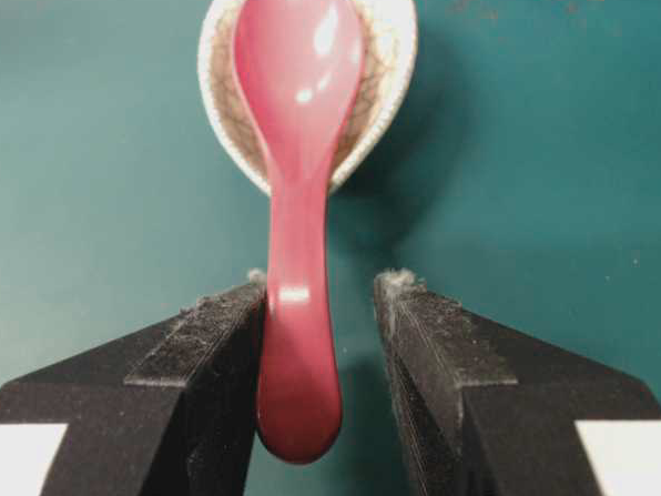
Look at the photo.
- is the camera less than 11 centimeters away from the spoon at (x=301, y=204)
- Nope
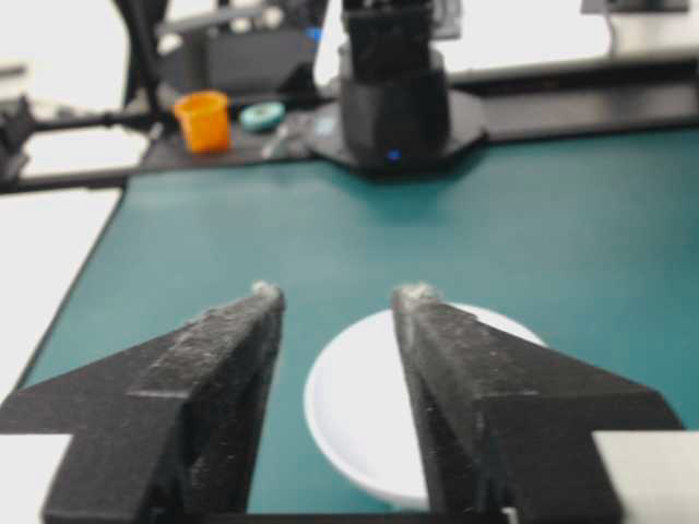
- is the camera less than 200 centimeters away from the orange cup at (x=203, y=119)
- Yep
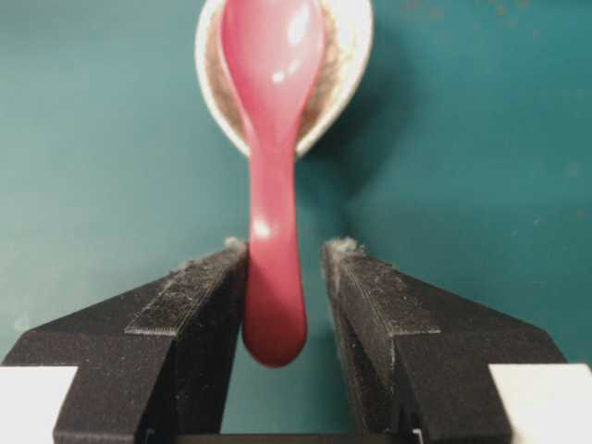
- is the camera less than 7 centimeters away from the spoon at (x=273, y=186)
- Nope
